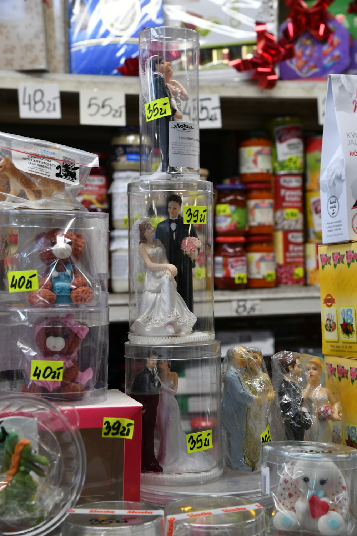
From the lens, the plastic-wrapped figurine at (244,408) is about 92.8 cm away.
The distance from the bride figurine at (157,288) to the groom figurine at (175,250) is 4.6 cm.
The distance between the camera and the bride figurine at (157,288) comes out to 94.5 cm.
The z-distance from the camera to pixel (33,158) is 89.4 cm.
